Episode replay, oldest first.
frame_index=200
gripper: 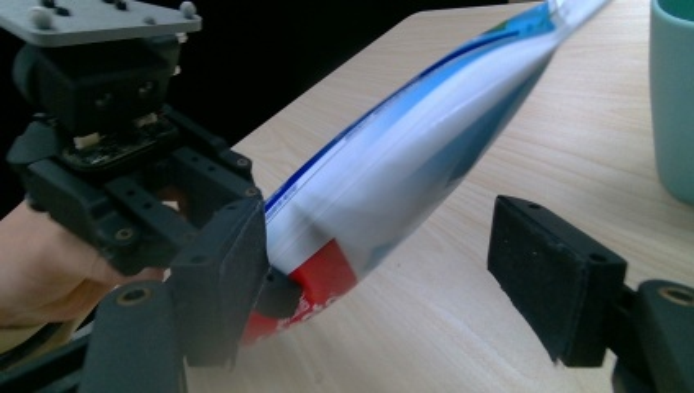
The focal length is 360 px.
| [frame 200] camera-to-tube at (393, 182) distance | 114 millimeters |
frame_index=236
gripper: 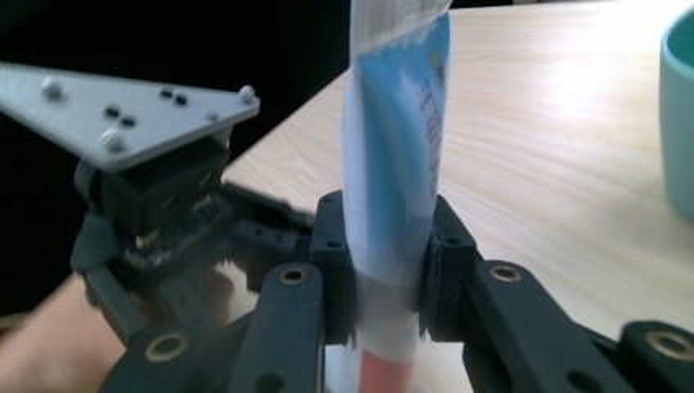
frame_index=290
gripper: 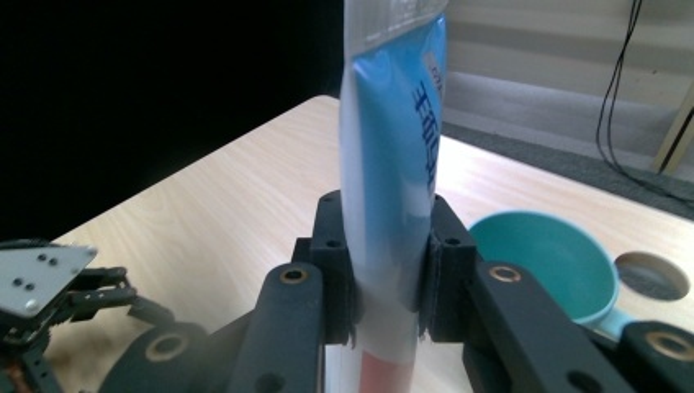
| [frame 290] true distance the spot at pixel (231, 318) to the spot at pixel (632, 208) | 411 millimeters |
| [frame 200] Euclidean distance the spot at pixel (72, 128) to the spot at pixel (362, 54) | 502 millimeters |
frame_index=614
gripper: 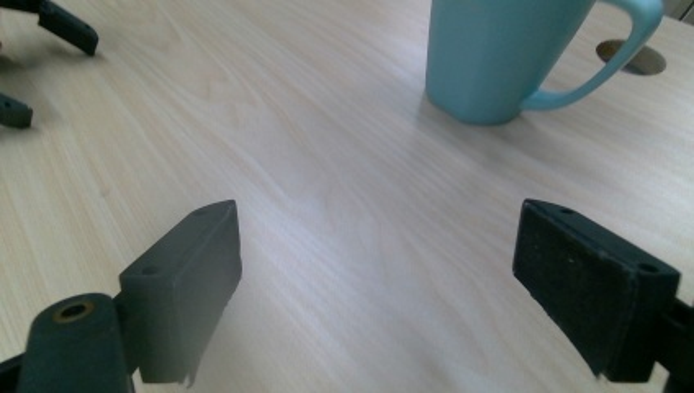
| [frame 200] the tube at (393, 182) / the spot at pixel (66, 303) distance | 188 millimeters |
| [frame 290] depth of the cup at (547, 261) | 248 millimeters |
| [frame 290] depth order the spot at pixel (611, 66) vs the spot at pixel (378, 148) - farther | the spot at pixel (611, 66) |
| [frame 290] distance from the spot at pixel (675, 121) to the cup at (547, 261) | 1357 millimeters |
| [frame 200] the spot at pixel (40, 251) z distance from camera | 161 millimeters |
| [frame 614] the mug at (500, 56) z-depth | 192 millimeters |
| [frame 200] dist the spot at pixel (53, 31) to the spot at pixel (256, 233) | 103 millimeters |
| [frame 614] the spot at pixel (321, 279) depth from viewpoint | 178 millimeters |
